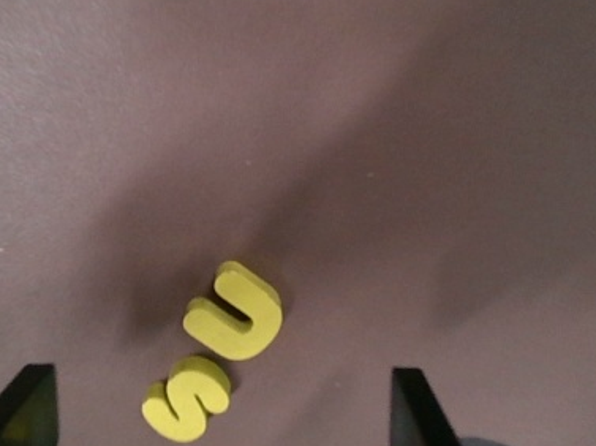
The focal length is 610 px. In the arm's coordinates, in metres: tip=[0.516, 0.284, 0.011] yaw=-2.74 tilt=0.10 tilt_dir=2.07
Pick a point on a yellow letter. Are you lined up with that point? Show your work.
Yellow letter: at (231, 337)
Going straight down, the gripper lands at: (231, 360)
Offset right in the picture ≈ 0.000 m
Offset up in the picture ≈ 0.008 m
Picture right, in the arm's axes = (cos(yaw), sin(yaw)) = (cos(-2.74), sin(-2.74)) = (-0.920, -0.391)
Picture up, in the arm's axes = (-sin(yaw), cos(yaw)) = (0.391, -0.920)
Move = offset right × picture right + offset up × picture up = 0.000 × (-0.920, -0.391) + 0.008 × (0.391, -0.920) = (0.003, -0.007) m
Target = tip + move = (0.516, 0.284) + (0.003, -0.007) = (0.519, 0.277) m
Length of the move = √(0.003² + (-0.007)²) = 0.008 m
Lined up (within 0.02 m)? 0.008 < 0.02, so yes
